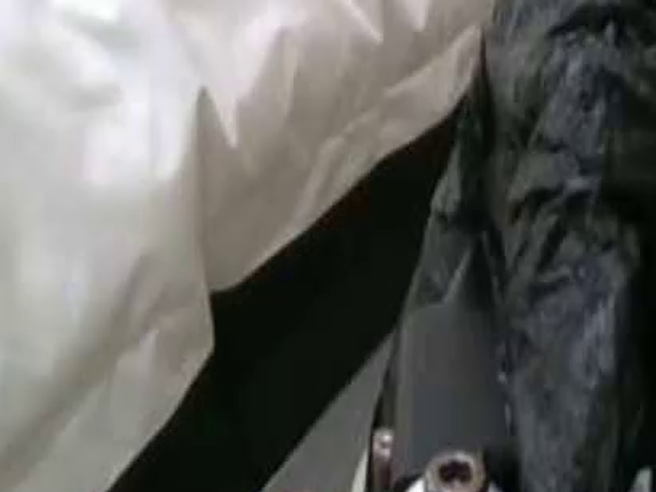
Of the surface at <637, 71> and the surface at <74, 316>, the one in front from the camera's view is the surface at <637, 71>.
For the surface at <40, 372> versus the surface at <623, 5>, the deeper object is the surface at <40, 372>.
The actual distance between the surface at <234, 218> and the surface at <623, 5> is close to 349 mm.
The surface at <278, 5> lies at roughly 468 mm from the camera.
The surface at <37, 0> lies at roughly 367 mm from the camera.
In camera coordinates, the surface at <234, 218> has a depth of 446 mm.
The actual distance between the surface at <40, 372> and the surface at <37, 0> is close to 122 mm.
